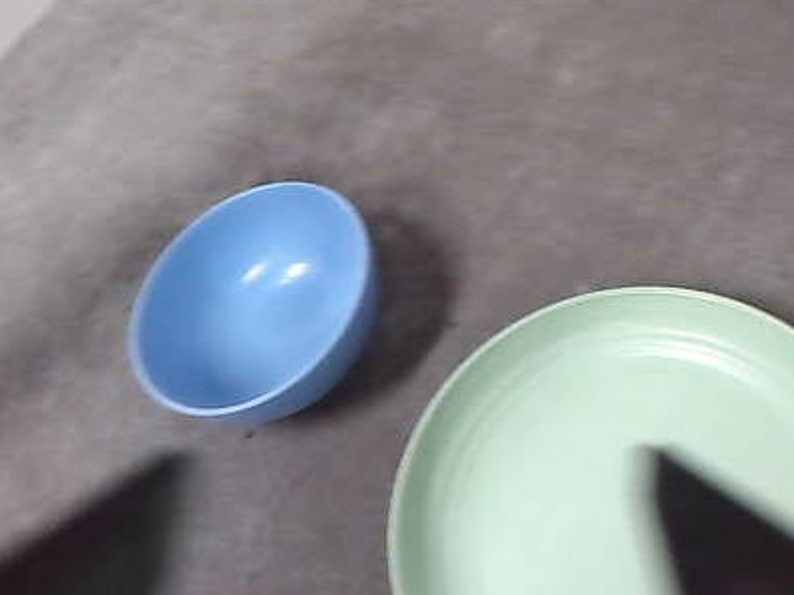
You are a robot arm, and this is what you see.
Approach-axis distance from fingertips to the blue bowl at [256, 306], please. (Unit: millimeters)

361 millimeters

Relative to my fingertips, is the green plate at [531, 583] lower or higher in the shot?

Lower

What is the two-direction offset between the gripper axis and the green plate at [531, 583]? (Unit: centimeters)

Right by 4.9 centimeters and down by 18.9 centimeters

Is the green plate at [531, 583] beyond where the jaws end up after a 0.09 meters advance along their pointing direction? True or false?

True

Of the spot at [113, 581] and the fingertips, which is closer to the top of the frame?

The fingertips

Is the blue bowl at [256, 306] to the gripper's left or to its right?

Left

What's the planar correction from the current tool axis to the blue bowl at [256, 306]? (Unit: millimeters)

Left by 88 millimeters and down by 137 millimeters

